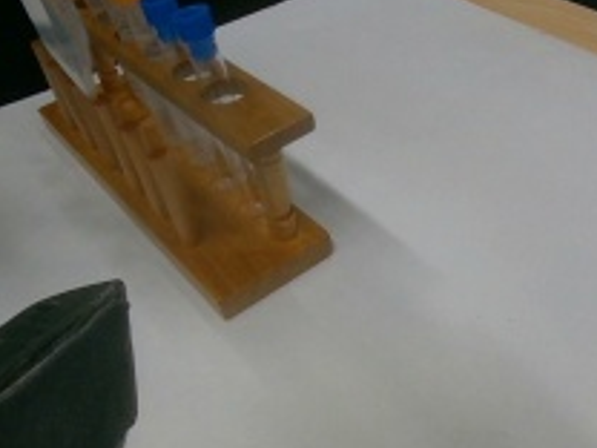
<question>distance from camera to the rack @ (199, 168)? Use centimetres. Tell me briefly.</question>
<answer>That's 37.4 cm.</answer>
<question>In this picture, how far from the camera is the point at (417, 47)? Use centimetres. Tell me briefly.</question>
<answer>It's about 48.5 cm away.</answer>
<question>Which one is more distant from the lens: the point at (446, 76) or the point at (477, 271)? Tell me briefly.</question>
<answer>Looks like the point at (446, 76).</answer>
<question>What distance is the point at (18, 392) from the camera at? Use centimetres. Tell me briefly.</question>
<answer>6.4 cm or so.</answer>
<question>Let me know the depth of the point at (575, 432). Use centimetres. Tell me briefly.</question>
<answer>Depth: 23.5 cm.</answer>
<question>60 cm: is the point at (443, 288) farther than that from the camera?</question>
<answer>no</answer>
<question>Determine the distance from the rack @ (199, 168) to the point at (575, 432). Use centimetres. Tell me briefly.</question>
<answer>Around 24.7 cm.</answer>
<question>How far is it from the point at (417, 47) over to the point at (443, 288)? Use centimetres. Tell me briefly.</question>
<answer>Around 25.0 cm.</answer>
